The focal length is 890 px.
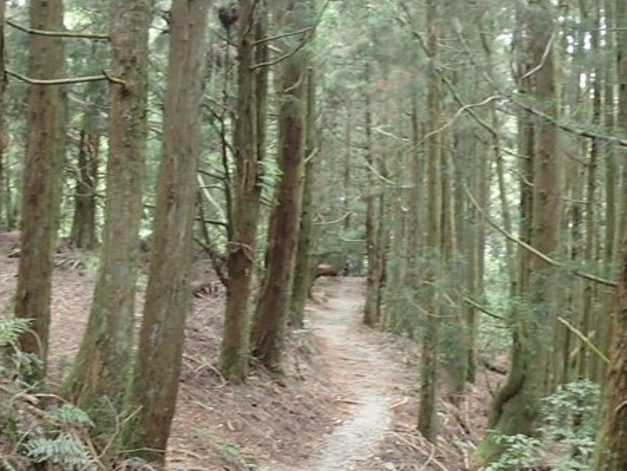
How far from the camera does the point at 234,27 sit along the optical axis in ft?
44.0

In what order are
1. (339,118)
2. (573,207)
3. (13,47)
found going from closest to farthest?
1. (13,47)
2. (573,207)
3. (339,118)

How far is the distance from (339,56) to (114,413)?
17.8 m

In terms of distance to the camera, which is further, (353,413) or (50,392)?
(353,413)

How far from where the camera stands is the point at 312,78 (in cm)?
1749

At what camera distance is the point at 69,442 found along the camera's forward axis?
6.32m

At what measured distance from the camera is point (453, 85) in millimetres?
13036

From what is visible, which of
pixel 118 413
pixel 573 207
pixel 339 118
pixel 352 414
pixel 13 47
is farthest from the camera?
pixel 339 118

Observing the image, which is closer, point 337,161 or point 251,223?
point 251,223

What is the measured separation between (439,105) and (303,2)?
287 cm

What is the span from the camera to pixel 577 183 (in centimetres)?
2126

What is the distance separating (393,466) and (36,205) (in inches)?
233

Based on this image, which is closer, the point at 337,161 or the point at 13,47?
the point at 13,47

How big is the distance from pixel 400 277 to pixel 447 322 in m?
7.12

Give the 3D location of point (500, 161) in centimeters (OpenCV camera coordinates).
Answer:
(346, -141, 1705)

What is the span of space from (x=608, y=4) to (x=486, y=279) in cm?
1767

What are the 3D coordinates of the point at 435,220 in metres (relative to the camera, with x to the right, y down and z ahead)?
(1.99, -0.26, 15.09)

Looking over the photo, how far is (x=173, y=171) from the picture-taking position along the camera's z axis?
768 cm

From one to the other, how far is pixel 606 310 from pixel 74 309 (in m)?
9.70

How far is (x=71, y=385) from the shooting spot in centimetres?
771

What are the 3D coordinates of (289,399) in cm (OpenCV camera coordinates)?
(-41, 264, 1476)

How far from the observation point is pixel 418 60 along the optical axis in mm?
14213

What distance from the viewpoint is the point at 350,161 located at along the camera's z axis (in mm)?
34415
